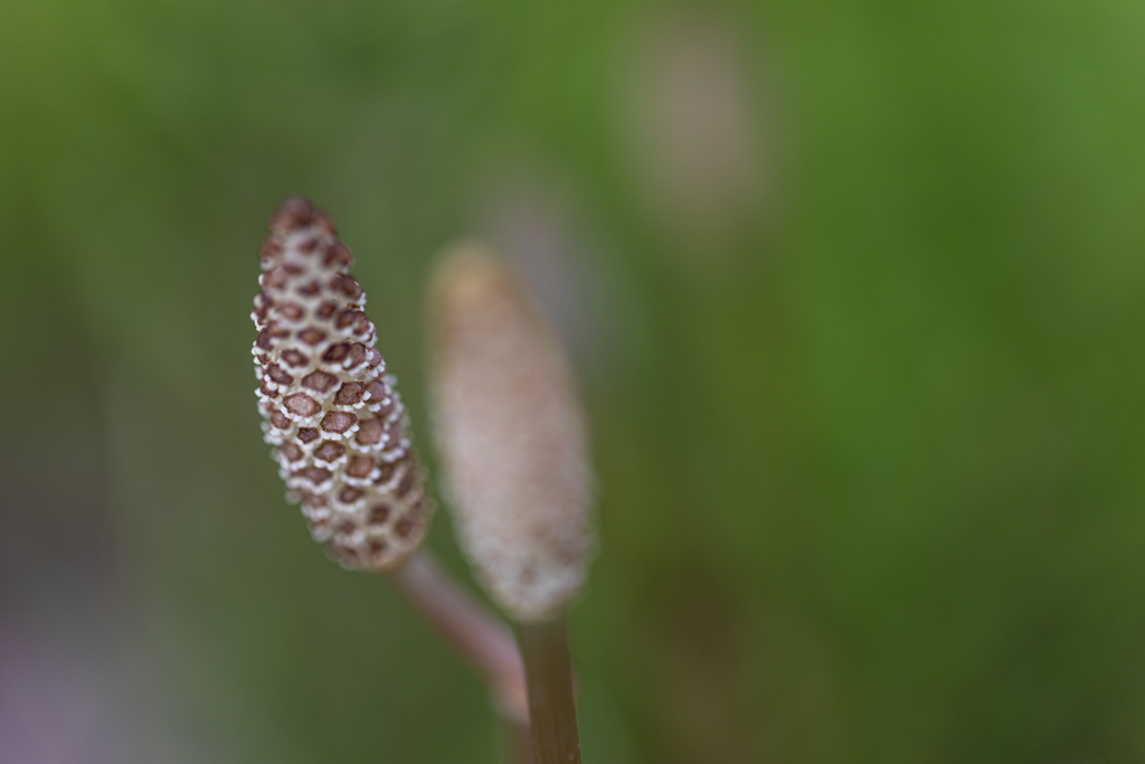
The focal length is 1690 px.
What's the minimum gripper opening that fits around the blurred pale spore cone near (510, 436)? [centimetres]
About 1.0 cm

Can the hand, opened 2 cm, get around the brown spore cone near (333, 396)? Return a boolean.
True

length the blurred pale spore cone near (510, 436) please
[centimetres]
About 2.7 cm

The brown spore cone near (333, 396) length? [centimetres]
About 2.5 cm

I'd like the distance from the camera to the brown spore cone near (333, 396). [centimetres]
About 11.1 cm

